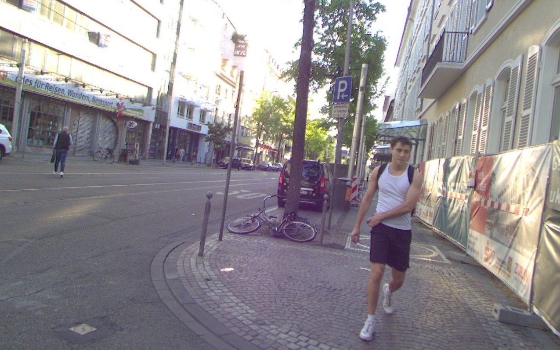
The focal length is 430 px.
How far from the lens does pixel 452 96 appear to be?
15394 mm

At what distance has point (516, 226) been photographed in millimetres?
5970

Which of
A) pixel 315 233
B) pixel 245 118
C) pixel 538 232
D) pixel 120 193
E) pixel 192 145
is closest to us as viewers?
pixel 538 232

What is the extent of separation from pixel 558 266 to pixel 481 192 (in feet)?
11.9

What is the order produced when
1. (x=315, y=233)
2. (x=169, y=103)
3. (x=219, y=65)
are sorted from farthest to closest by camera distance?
(x=219, y=65), (x=169, y=103), (x=315, y=233)

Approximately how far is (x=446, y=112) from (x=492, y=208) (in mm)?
9610

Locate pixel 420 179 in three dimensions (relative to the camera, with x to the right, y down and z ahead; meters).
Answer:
(1.33, 0.04, 4.20)

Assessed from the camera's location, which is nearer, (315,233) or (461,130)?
(315,233)

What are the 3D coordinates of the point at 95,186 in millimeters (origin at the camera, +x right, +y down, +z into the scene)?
(-6010, 348, 13774)

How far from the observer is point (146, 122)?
133 feet

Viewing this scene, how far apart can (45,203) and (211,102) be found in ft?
156

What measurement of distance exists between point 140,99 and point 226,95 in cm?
2580

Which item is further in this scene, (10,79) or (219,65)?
(219,65)

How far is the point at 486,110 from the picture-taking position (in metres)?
10.3

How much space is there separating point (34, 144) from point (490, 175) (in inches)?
1093

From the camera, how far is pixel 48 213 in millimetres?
8096

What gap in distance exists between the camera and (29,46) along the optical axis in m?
25.2

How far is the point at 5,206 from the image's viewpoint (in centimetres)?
817

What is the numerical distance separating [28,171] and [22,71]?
805cm

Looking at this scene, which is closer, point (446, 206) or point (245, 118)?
point (446, 206)

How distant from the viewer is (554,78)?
7220mm

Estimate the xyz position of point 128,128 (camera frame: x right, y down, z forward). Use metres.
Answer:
(-14.64, -4.31, 41.01)

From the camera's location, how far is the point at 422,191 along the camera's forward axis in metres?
4.21
